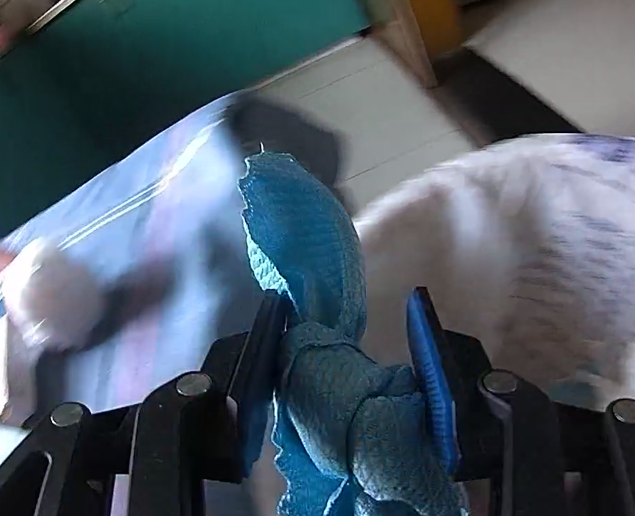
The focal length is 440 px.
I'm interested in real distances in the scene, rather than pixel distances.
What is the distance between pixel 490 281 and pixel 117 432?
0.262m

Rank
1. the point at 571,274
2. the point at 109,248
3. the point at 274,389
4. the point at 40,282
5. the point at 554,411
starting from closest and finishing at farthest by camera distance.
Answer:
the point at 554,411, the point at 274,389, the point at 40,282, the point at 571,274, the point at 109,248

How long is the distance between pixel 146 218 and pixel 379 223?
216 mm

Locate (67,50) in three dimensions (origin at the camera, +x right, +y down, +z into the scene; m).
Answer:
(-1.089, -0.827, 1.488)

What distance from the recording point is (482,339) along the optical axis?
0.301 metres

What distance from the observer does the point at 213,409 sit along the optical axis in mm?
79

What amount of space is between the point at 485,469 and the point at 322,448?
0.041 meters

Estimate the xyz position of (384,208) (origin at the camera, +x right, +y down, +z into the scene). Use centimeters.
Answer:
(4.0, -2.9, 25.9)

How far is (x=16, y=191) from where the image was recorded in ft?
3.911

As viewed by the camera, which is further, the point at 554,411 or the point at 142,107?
the point at 142,107

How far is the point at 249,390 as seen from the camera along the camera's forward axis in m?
0.086

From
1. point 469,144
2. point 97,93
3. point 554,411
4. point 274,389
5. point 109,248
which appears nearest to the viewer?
point 554,411

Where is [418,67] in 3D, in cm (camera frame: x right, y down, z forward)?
(30.6, -57.5, 121.7)

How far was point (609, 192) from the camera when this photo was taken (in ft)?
0.738

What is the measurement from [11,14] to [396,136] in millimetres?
2175

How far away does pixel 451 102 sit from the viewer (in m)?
1.148

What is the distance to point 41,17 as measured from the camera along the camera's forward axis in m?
1.366

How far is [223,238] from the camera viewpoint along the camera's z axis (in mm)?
284

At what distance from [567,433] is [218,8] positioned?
1814 millimetres

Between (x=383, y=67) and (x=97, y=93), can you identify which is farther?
(x=97, y=93)

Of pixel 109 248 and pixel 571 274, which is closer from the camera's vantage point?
pixel 571 274

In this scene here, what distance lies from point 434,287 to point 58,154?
1653 mm

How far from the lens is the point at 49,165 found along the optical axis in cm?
139.5
